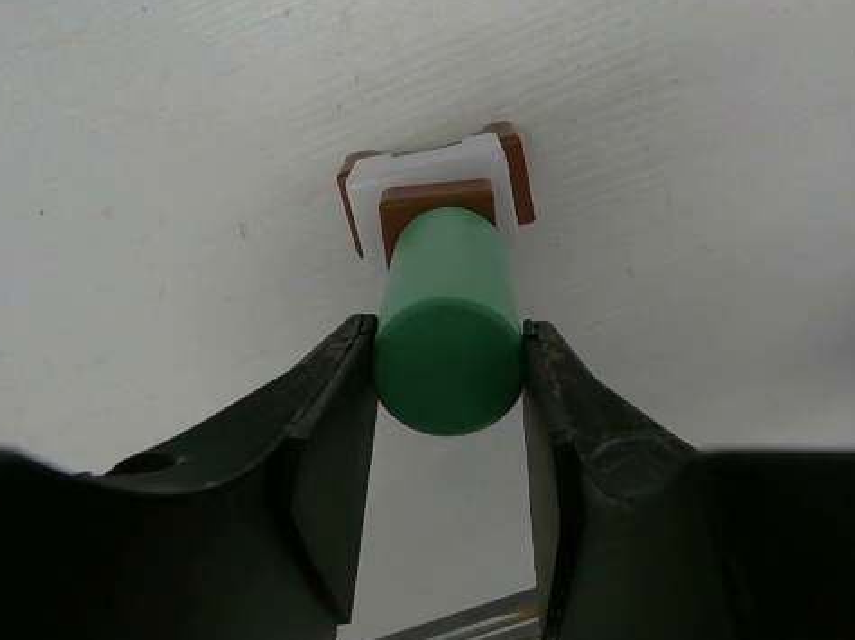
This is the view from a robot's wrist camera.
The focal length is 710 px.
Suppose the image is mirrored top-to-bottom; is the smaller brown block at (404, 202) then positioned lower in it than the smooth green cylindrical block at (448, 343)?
Yes.
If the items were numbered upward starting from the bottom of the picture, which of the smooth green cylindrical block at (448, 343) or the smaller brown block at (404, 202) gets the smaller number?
The smooth green cylindrical block.
